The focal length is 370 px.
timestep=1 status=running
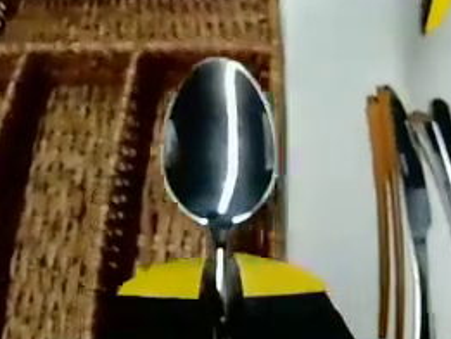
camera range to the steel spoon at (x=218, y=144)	0.137 m.
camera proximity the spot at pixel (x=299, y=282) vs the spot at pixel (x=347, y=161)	The spot at pixel (x=299, y=282).
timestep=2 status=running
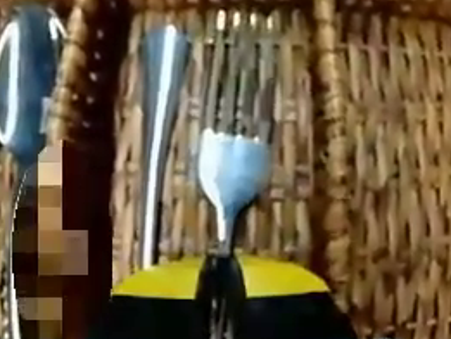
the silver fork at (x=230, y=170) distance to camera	0.130 m.
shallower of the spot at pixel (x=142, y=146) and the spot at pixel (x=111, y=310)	The spot at pixel (x=111, y=310).
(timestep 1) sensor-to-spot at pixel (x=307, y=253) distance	0.204 m.
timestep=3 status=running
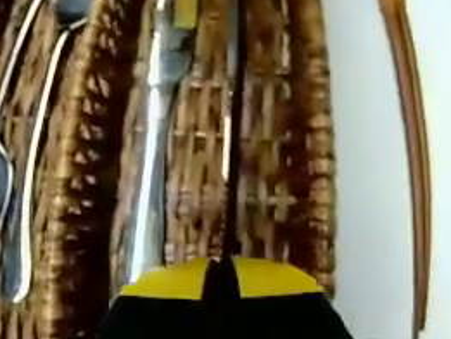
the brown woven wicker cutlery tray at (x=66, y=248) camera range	0.112 m.
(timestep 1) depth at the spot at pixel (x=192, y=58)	0.208 m.
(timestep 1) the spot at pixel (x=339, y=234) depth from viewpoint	0.207 m.
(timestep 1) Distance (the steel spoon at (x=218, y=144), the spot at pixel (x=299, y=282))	0.064 m.
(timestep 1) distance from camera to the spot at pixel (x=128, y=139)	0.195 m.
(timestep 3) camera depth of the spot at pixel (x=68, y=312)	0.111 m.
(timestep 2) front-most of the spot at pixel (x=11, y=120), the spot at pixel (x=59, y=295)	The spot at pixel (x=59, y=295).
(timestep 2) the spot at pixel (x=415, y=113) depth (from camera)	0.136 m.
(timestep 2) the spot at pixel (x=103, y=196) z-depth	0.134 m.
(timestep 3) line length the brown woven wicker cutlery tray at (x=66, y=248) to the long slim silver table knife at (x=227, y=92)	0.094 m.
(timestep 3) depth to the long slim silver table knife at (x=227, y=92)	0.159 m.
